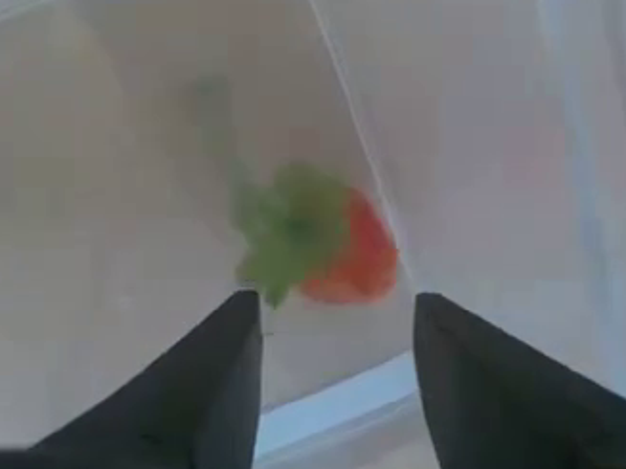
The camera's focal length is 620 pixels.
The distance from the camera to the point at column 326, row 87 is 0.120 m.
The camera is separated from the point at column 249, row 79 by 0.117 m.
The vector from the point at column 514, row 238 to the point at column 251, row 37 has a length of 0.071 m.
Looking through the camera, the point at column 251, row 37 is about 0.114 m away.
